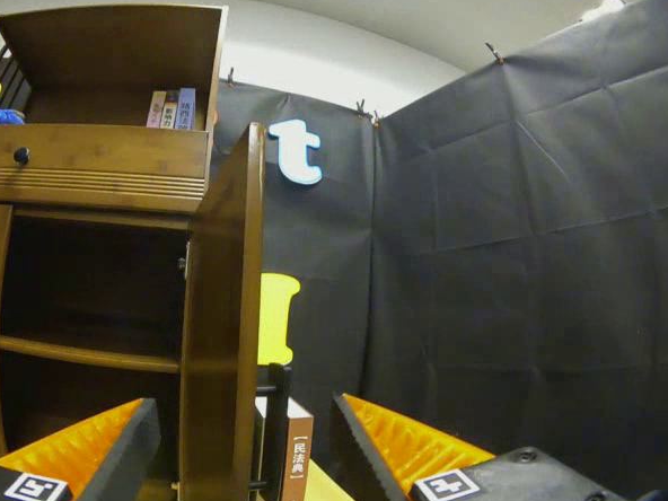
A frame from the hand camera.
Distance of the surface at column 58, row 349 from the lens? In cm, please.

37.8 cm

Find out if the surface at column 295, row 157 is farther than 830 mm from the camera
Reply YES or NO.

YES

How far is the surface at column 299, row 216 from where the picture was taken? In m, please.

1.178 m

